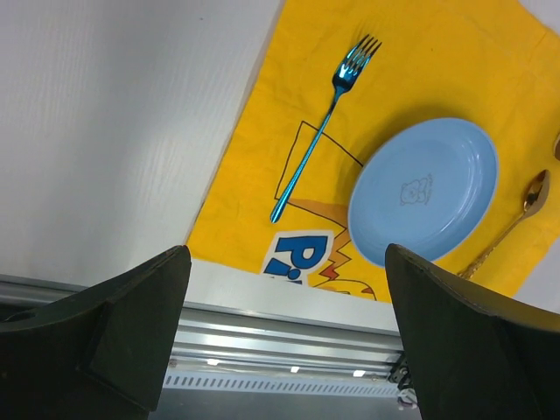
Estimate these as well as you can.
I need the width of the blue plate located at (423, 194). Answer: That'd be about 19.6 cm.
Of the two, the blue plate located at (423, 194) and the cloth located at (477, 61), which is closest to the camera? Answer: The cloth.
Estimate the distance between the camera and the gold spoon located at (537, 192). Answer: Roughly 47.6 cm from the viewpoint.
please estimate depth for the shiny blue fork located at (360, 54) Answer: 33.0 cm or so.
